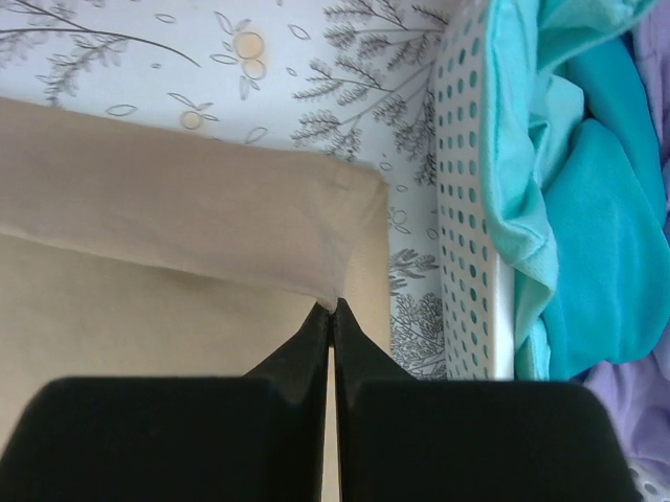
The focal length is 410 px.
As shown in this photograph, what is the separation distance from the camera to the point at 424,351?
0.26 m

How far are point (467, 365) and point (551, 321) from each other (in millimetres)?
56

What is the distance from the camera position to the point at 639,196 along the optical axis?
17.4 centimetres

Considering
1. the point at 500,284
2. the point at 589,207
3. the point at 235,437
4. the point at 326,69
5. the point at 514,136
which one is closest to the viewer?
the point at 235,437

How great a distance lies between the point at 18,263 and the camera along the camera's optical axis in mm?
179

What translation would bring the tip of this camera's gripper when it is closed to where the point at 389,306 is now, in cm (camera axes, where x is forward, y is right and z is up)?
(9.1, 3.3, -1.1)

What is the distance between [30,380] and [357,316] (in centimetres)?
16.3

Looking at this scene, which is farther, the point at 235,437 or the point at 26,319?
the point at 26,319

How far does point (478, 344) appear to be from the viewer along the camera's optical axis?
189mm

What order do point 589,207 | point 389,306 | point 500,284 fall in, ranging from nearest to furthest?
point 500,284 → point 589,207 → point 389,306

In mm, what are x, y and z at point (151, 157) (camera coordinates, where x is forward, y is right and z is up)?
(177, -80, 43)

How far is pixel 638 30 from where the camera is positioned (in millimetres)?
200

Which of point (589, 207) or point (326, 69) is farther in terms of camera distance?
point (326, 69)

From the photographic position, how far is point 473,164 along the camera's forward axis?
0.17 metres

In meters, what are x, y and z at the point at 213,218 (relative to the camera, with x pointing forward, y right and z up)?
(0.187, -0.056, 0.017)

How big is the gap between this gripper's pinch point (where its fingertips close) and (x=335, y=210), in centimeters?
7.2

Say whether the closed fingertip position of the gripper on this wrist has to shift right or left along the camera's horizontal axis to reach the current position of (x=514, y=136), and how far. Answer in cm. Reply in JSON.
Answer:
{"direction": "right", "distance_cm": 5.4}

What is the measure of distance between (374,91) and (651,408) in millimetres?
270

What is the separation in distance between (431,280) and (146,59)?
18.4 cm

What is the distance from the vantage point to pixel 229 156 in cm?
18.9

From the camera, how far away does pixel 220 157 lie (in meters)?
0.19

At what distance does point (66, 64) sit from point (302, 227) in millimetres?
119

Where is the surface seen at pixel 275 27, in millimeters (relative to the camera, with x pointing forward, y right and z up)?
(185, -27, 103)

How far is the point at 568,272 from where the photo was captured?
0.17 meters

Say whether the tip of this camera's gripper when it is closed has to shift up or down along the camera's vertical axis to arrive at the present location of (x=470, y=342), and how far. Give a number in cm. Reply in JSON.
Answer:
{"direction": "down", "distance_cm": 2.3}

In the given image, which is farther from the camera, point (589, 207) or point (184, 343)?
point (184, 343)

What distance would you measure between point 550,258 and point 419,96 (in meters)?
0.12
